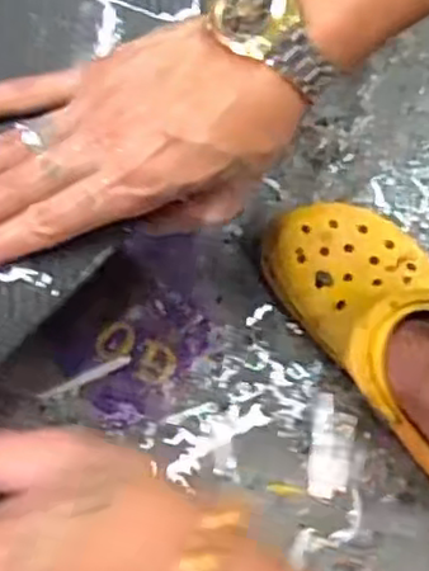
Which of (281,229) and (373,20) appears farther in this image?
(281,229)

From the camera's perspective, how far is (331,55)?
0.327 metres

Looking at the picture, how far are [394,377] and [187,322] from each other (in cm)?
17.0

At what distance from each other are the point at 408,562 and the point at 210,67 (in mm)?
416

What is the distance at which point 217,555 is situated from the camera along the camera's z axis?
0.300 m

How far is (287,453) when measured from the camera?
0.620 m

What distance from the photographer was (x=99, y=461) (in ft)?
1.062

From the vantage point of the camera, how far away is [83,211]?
1.094ft

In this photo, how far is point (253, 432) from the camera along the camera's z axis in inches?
24.53

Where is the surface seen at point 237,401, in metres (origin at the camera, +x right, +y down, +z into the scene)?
(0.018, 0.086, 0.629)

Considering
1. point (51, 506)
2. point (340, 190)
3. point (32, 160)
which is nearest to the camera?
point (51, 506)

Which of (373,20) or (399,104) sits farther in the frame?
(399,104)

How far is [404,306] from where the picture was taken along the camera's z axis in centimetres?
55.8

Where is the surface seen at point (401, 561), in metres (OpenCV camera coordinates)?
(0.133, 0.194, 0.602)

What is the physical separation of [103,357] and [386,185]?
272 millimetres

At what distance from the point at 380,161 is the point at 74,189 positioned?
41.1 centimetres

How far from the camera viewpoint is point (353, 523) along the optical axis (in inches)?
23.96

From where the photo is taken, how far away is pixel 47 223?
33.7cm

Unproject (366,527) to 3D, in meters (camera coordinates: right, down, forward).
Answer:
(0.109, 0.172, 0.608)

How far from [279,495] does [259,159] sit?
0.336 m

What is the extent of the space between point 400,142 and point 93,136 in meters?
0.422

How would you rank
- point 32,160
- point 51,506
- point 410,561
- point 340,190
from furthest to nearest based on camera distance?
1. point 340,190
2. point 410,561
3. point 32,160
4. point 51,506

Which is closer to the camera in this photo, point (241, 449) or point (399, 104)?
point (241, 449)
